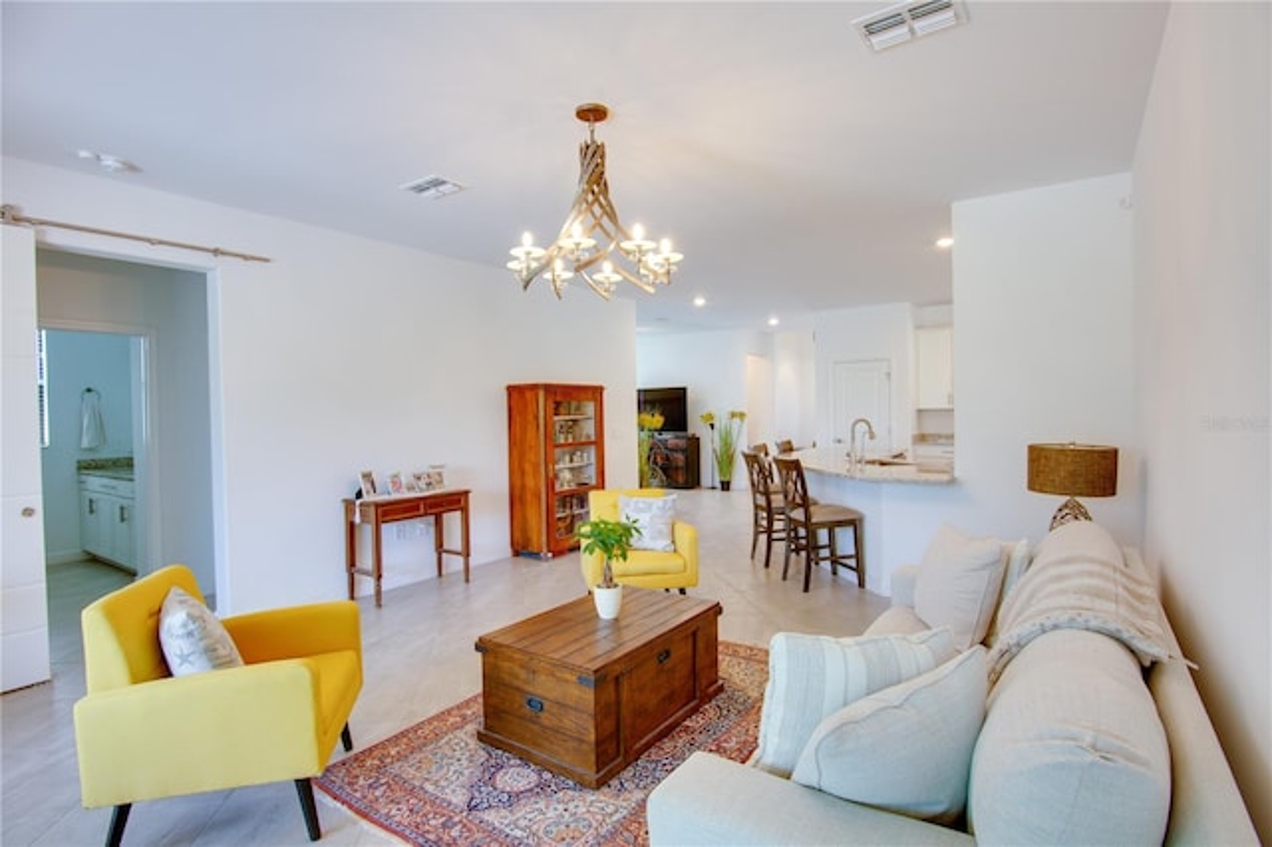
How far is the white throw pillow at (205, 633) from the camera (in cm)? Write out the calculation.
Endpoints: (177, 587), (177, 677)
Real span ≈ 30.3 cm
Span in the image = 677 - 587 = 90 px
Focal length ≈ 630 px
Distance = focal length · real span / span in the image = 630 · 30.3 / 90 = 212.1 cm
